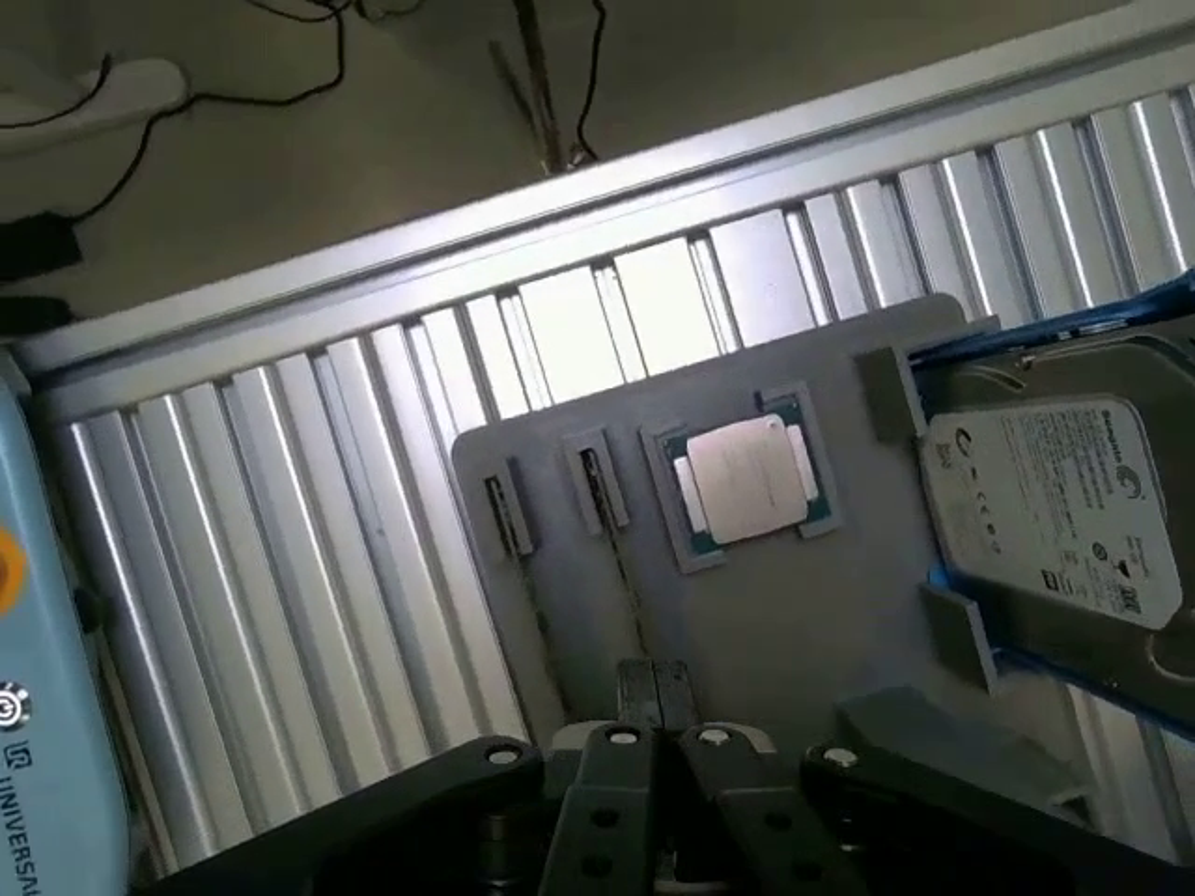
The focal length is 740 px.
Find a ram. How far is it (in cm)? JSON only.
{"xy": [620, 570], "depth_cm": 28.5}
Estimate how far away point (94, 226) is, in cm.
116.0
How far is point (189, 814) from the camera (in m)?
0.301
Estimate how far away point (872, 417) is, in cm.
28.2
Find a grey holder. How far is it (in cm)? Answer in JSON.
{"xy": [785, 616], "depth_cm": 28.6}
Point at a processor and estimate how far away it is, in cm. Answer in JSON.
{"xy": [747, 482], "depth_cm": 27.2}
